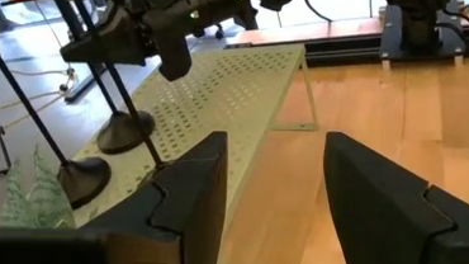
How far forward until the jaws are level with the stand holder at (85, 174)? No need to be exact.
roughly 25cm

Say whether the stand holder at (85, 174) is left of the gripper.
yes

